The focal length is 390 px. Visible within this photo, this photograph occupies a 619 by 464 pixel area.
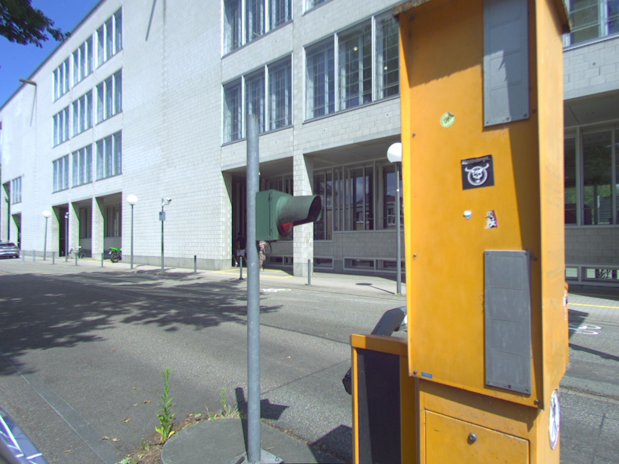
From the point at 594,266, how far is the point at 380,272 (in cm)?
703

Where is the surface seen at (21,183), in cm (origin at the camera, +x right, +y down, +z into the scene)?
(-3287, -545, 4404)

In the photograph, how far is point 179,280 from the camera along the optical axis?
1461 centimetres

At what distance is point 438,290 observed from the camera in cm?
1063

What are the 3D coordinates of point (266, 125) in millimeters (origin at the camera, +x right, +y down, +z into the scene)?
(-263, -635, 2373)

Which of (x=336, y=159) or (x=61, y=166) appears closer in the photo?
(x=336, y=159)

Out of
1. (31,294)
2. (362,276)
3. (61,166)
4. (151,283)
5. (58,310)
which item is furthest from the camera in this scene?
(61,166)

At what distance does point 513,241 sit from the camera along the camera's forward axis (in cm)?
1245

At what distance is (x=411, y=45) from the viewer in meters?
1.13

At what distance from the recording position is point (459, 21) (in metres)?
1.04

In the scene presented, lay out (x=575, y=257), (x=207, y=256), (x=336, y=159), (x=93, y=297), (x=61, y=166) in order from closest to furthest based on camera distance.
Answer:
(x=93, y=297) → (x=575, y=257) → (x=336, y=159) → (x=207, y=256) → (x=61, y=166)

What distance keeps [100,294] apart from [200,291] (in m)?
2.54

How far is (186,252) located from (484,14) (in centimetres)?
2082

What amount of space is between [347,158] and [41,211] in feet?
118

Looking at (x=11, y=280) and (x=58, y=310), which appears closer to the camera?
(x=58, y=310)

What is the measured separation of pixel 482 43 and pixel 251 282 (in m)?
12.9

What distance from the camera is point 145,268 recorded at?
20699mm

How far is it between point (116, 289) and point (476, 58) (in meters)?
11.7

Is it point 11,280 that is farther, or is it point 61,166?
point 61,166

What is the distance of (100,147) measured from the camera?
29.8 m

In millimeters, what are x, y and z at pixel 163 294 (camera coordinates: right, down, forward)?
(-3802, 1572, 10047)

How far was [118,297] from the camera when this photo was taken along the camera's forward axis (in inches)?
373

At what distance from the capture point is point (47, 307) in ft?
26.9
